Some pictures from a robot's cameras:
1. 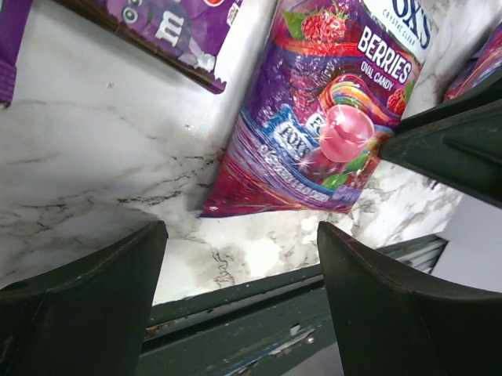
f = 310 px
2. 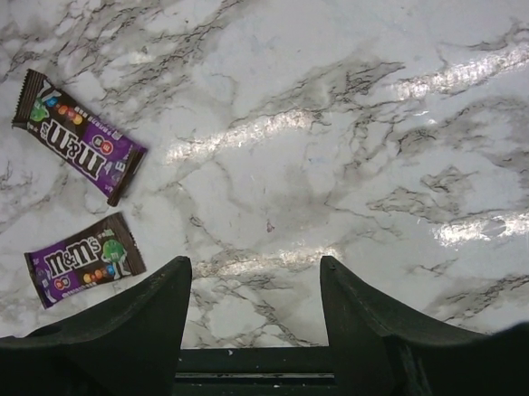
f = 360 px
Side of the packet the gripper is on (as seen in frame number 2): right
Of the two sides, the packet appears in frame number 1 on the right.
